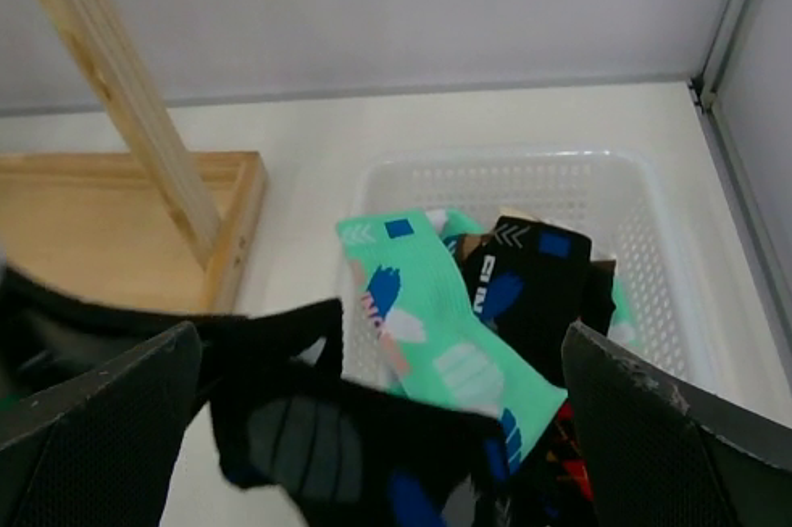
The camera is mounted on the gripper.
Input: Need the left-right offset of the teal sock near (449, 360) wrt the fingertips.
Output: Just about 4.6 cm to the right.
Input: Give the distance from the end effector fingertips to the argyle sock near (384, 473).
Output: Something like 18.7 cm.
Input: What's the remaining forward stroke to the teal sock near (449, 360)?
Output: Close to 16.0 cm.
